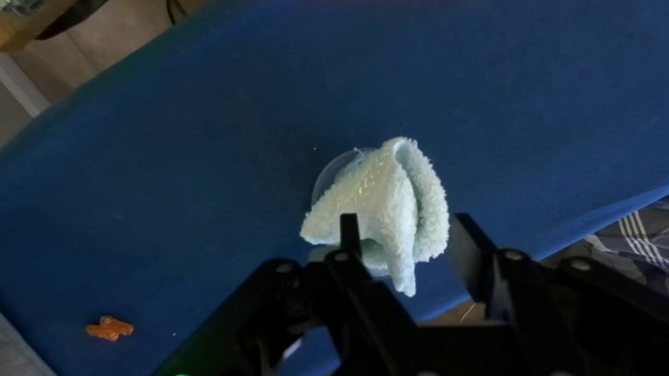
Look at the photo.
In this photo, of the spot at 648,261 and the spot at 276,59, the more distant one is the spot at 648,261.
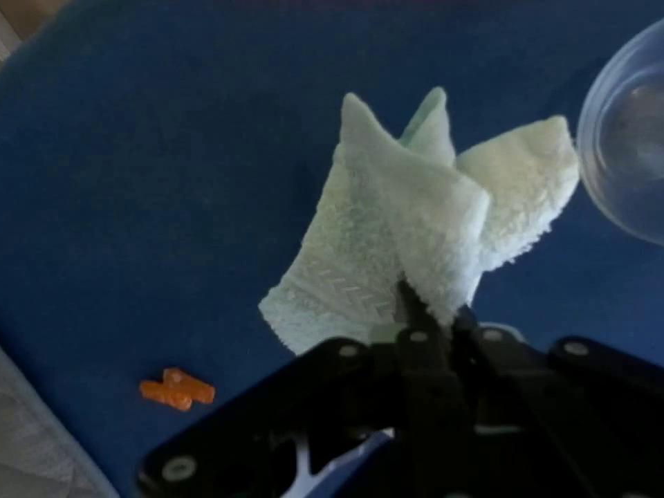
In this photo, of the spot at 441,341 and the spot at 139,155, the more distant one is the spot at 139,155.
